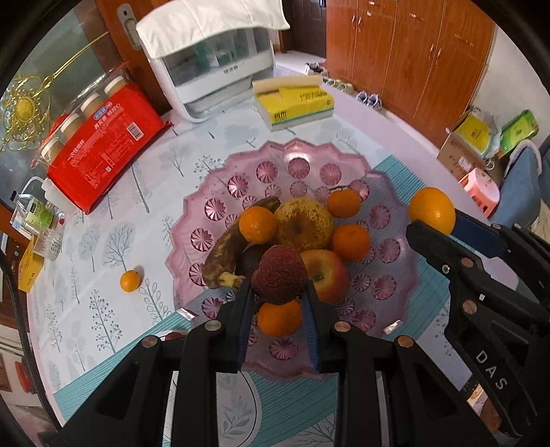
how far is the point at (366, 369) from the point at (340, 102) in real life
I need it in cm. approx. 49.6 centimetres
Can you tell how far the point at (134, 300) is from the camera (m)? approx. 0.265 metres
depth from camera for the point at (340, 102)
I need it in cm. approx. 39.4 centimetres
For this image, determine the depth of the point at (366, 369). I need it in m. approx. 0.053 metres
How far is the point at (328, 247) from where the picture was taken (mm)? approx. 231 millimetres
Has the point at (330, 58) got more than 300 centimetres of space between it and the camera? no
